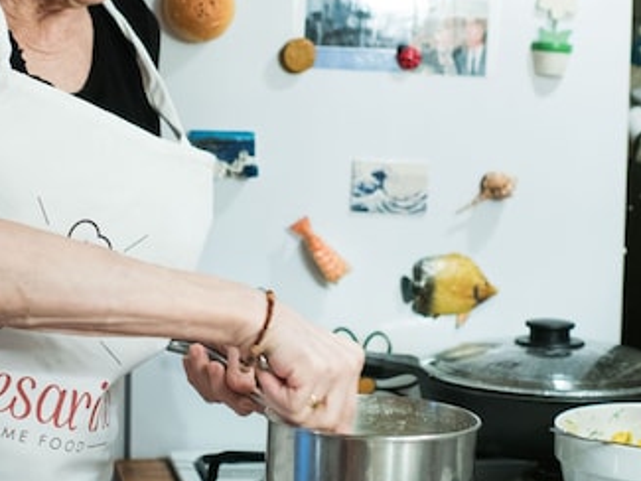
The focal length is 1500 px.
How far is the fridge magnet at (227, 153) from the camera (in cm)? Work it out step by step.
Endpoints: (188, 138), (256, 138)
Real size ≈ 8.2 cm
Size in the image = 256 - 188 = 68 px
Distance = focal length · real size / size in the image = 1500 · 8.2 / 68 = 180.9 cm
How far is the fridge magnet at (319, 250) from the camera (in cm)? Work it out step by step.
Endpoints: (292, 222), (342, 279)
Real size ≈ 9.3 cm
Size in the image = √((342 - 292)² + (279 - 222)²) = 76 px
Distance = focal length · real size / size in the image = 1500 · 9.3 / 76 = 183.6 cm
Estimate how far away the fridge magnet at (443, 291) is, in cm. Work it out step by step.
Endpoints: (400, 288), (497, 288)
Real size ≈ 12.0 cm
Size in the image = 497 - 400 = 97 px
Distance = focal length · real size / size in the image = 1500 · 12.0 / 97 = 185.6 cm
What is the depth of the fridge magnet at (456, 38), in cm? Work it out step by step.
Endpoints: (451, 0), (451, 75)
Real size ≈ 9.4 cm
Size in the image = 75 - 0 = 75 px
Distance = focal length · real size / size in the image = 1500 · 9.4 / 75 = 188.0 cm
